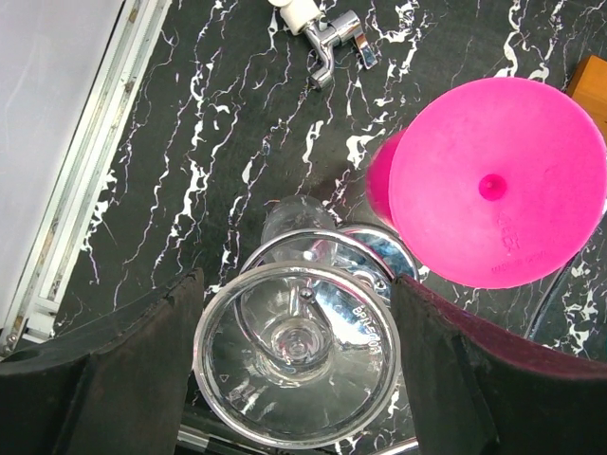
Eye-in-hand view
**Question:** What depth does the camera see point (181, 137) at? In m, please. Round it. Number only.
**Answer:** 0.47

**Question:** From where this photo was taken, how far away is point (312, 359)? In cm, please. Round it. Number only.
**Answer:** 15

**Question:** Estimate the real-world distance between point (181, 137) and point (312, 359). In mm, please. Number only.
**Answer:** 386

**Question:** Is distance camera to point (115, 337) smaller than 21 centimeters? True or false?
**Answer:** True.

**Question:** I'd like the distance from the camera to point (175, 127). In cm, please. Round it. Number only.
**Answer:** 47

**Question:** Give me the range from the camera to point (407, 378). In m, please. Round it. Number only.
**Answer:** 0.13

